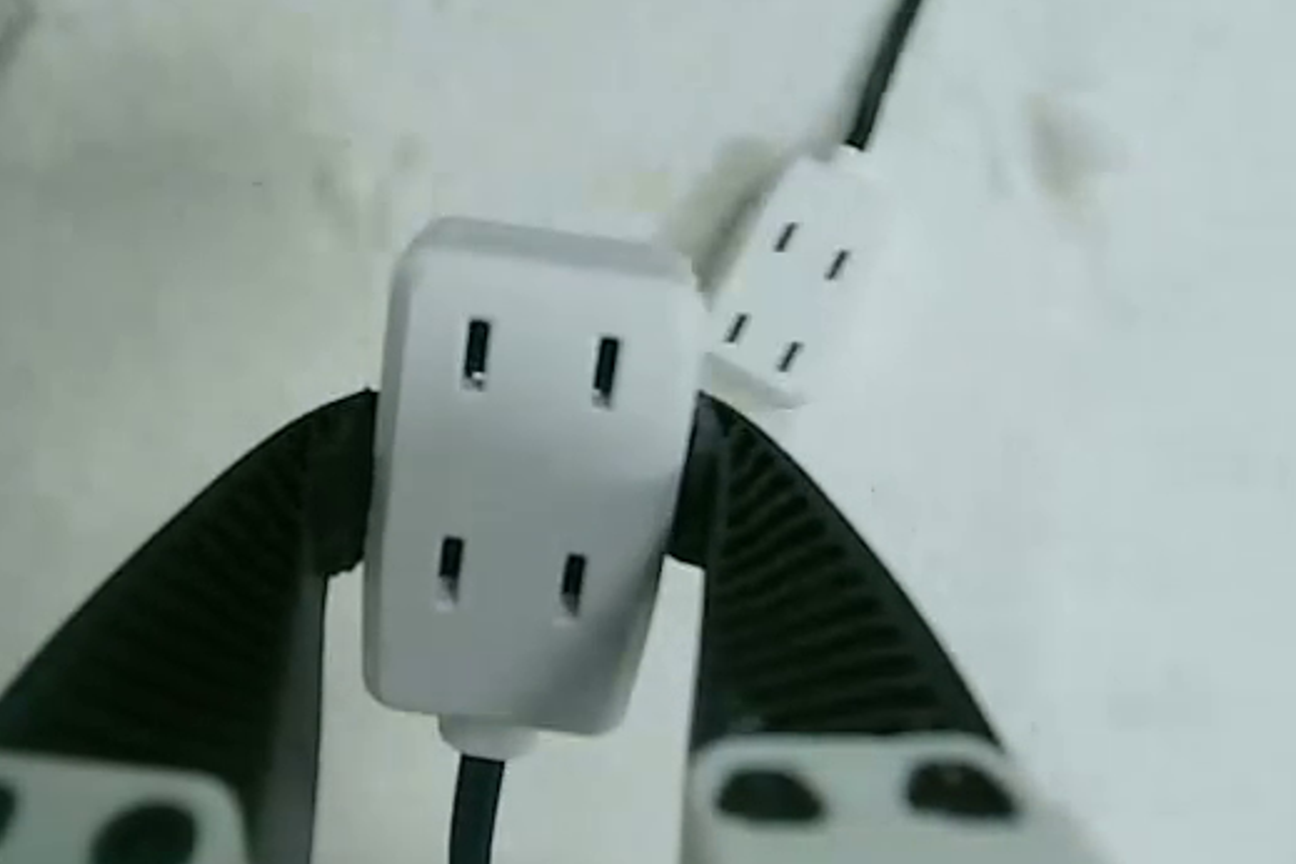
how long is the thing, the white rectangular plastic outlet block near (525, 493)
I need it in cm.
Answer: ~5.7 cm
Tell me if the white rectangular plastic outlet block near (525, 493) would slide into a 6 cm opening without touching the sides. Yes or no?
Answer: Yes
